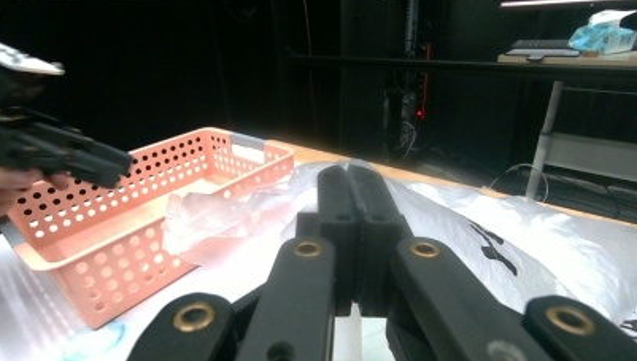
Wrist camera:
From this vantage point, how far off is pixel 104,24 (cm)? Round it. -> 110 cm
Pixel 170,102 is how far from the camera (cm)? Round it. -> 135 cm
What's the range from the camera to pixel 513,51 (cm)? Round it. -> 120 cm
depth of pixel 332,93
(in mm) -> 1565 mm
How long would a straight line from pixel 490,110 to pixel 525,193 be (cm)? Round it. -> 44 cm
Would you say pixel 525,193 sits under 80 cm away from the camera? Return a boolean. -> False
